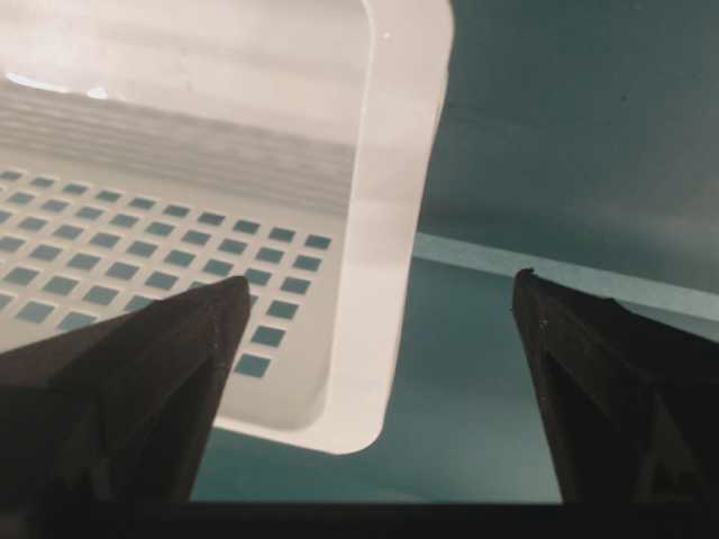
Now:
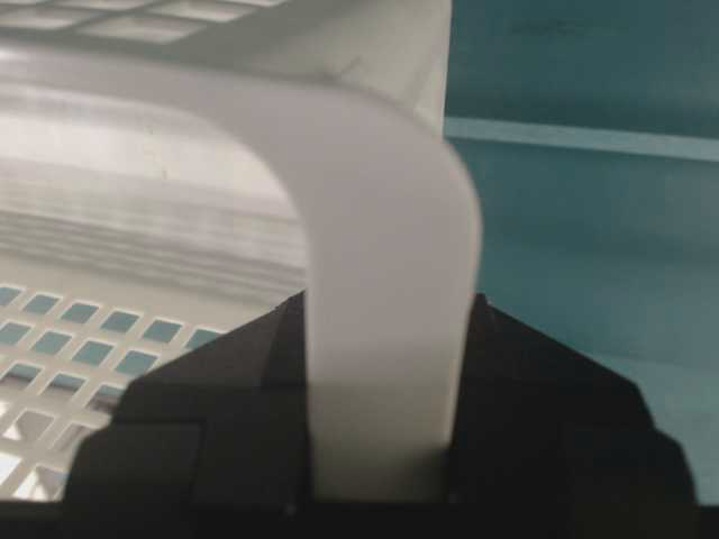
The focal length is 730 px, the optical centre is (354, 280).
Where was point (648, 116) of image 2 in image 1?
[522, 233]
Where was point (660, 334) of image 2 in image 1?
[526, 487]
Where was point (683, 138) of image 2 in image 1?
[564, 264]
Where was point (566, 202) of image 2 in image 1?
[416, 327]
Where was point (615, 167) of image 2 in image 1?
[477, 291]
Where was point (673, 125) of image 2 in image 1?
[552, 247]
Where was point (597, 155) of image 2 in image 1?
[455, 274]
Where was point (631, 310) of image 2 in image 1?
[493, 458]
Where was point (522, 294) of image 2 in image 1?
hidden
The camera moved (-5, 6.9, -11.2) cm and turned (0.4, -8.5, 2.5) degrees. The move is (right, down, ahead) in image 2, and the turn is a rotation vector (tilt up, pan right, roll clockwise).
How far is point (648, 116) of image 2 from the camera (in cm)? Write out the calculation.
In image 1: (522, 233)
Lens distortion: small
Corrected for the turn = (522, 233) rotated by (-0.4, 8.5, -2.5) degrees = (639, 226)
Parallax in y = 226 - 116 = 110 px
Pixels from centre = 226 - 280 = -54 px
Depth = (focal length · move down - pixels from centre · move ahead) / parallax = (730 · 6.9 - (-54) · (-11.2)) / 110 = (5037 - 604.8) / 110 = 4432.2 / 110 = 40.3 cm
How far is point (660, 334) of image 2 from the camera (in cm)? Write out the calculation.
In image 1: (526, 487)
Lens distortion: small
Corrected for the turn = (526, 487) rotated by (-0.4, 8.5, -2.5) degrees = (655, 492)
Parallax in y = 492 - 334 = 158 px
Pixels from centre = 492 - 280 = 212 px
Depth = (focal length · move down - pixels from centre · move ahead) / parallax = (730 · 6.9 - 212 · (-11.2)) / 158 = (5037 - (-2374.4)) / 158 = 7411.4 / 158 = 46.9 cm
